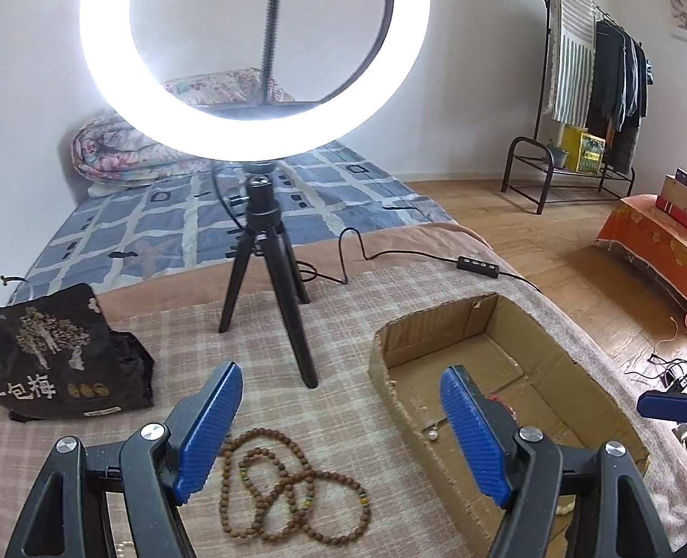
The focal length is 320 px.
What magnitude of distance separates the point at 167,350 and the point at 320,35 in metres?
1.49

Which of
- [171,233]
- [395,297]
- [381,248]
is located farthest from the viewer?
[171,233]

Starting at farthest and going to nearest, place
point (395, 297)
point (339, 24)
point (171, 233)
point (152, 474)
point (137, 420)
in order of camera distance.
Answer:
point (339, 24) > point (171, 233) > point (395, 297) > point (137, 420) > point (152, 474)

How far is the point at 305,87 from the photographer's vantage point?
133.1 cm

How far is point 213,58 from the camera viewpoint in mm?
1072

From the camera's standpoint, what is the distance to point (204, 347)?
0.34 meters

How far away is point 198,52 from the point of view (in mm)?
1030

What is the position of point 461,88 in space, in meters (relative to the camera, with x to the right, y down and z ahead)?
(0.683, -1.099, 1.549)

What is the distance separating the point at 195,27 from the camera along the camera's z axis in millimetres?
955

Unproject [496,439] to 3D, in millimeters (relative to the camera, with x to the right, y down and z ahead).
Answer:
(41, 42, 71)

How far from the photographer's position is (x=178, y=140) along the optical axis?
0.600 ft

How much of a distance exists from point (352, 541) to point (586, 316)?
1.07m

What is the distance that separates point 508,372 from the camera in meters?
0.31

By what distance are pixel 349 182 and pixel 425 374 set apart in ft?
2.12

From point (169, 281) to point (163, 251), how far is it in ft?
0.42

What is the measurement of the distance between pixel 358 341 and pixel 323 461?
0.15 meters

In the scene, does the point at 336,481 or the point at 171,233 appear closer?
the point at 336,481

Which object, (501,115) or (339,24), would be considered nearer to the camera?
(339,24)

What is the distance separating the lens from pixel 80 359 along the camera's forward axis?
8.46 inches

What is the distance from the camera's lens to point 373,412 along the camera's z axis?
28.5cm

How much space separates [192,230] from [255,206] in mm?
419

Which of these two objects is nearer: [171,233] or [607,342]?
[171,233]

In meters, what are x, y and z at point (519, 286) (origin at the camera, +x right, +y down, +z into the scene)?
(0.270, 0.010, 0.446)
